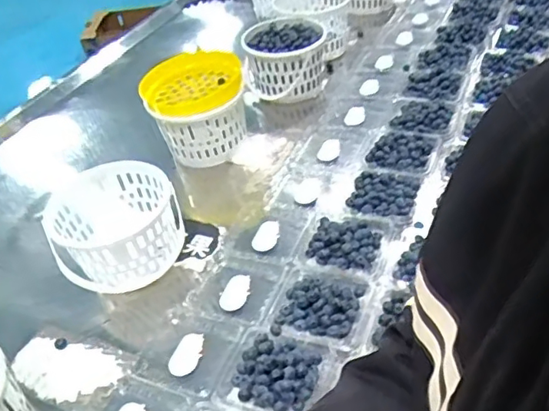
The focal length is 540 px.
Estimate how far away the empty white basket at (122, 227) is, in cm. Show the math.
Edge pixels: (42, 226), (184, 226)
Physical size: about 21.3 cm
Size in the image = 184 - 42 = 142 px
Depth = focal length * physical size / size in the image = 540 * 21.3 / 142 = 81.0 cm
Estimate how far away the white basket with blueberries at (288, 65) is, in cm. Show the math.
Edge pixels: (239, 41), (326, 40)
Physical size: about 18.6 cm
Size in the image = sqrt((326 - 239)^2 + (41 - 40)^2) = 87 px
Depth = focal length * physical size / size in the image = 540 * 18.6 / 87 = 115.4 cm
